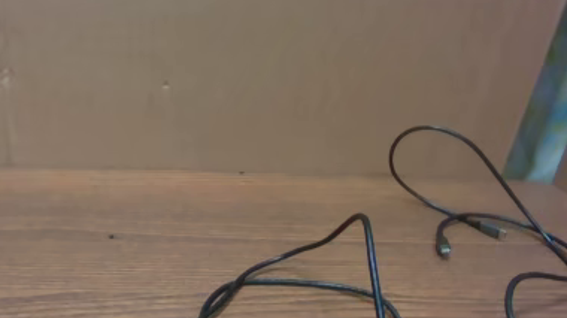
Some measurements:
Measured from the camera, the farther of the point at column 257, row 257 and the point at column 472, row 8 is the point at column 472, row 8.
Measured from the camera, the farther of the point at column 82, row 227 and the point at column 337, row 39 is the point at column 337, row 39.
From the lens, the point at column 60, row 53 is about 54.1 cm away.
As the crow flies, the point at column 257, row 257 to the point at column 60, row 53 is 33.2 cm.
In this image, the depth of the point at column 218, row 181 is roughly 60.7 cm.
Measured from the camera, the point at column 272, row 69 is 60.1 cm away.
